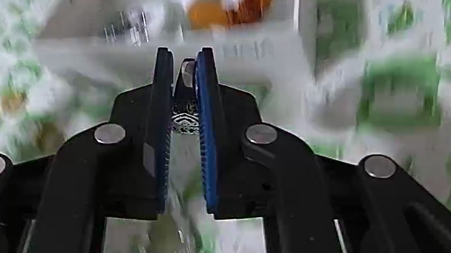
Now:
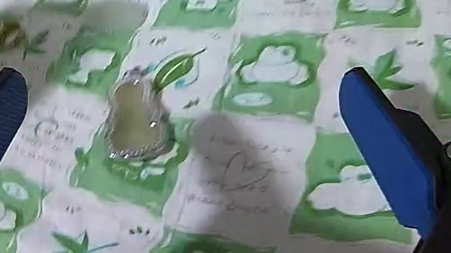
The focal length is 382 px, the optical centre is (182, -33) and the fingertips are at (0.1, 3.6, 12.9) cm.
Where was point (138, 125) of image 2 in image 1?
[169, 234]
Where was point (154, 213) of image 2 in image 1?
out of view
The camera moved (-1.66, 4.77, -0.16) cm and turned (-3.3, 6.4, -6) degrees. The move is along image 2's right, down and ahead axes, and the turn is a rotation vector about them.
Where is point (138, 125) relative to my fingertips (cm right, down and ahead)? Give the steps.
In image 1: (169, 234)
Lens distortion: too large to triangulate
Depth by eye ≈ 15.1 cm
Right of the camera ≈ -1.8 cm
Down from the camera ≈ 6.7 cm
From the fingertips = (right, down, depth) - fingertips = (-1.8, 6.7, 15.1) - (0.1, 3.6, 12.9) = (-1.9, 3.1, 2.2) cm
Would the fingertips close on that exact spot? no
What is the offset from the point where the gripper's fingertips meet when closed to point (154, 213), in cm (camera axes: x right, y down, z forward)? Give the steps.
In image 1: out of view, so can't triangulate
Depth by eye ≈ 12.2 cm
Right of the camera ≈ -1.1 cm
Down from the camera ≈ 9.3 cm
From the fingertips = (right, down, depth) - fingertips = (-1.1, 9.3, 12.2) - (0.1, 3.6, 12.9) = (-1.2, 5.7, -0.7) cm
Would the fingertips close on that exact spot? no
